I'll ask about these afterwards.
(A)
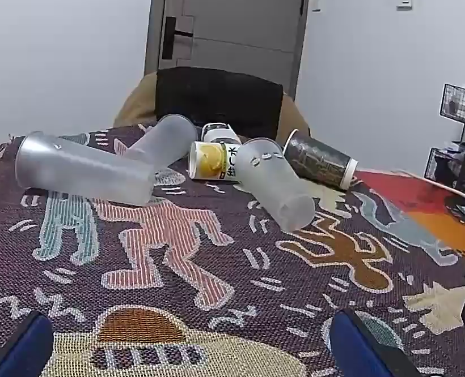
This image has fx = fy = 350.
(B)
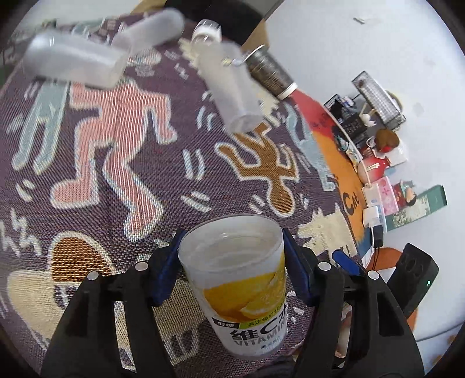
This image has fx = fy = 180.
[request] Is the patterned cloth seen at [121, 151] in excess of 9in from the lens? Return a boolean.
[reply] False
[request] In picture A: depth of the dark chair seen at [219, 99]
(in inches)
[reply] 32.6
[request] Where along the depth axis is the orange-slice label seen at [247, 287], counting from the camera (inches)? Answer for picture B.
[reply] 3.0
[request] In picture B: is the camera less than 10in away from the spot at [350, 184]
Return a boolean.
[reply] False
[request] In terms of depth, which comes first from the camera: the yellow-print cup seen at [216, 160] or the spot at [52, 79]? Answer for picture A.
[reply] yellow-print cup seen at [216, 160]
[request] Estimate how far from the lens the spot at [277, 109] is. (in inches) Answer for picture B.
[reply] 14.9
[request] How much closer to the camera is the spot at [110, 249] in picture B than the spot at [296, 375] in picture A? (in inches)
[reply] 4.3
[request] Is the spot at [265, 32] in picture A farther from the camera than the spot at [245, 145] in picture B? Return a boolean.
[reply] True
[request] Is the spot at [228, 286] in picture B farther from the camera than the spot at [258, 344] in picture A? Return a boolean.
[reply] False
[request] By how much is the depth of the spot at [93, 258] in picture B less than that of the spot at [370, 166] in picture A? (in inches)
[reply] 51.4
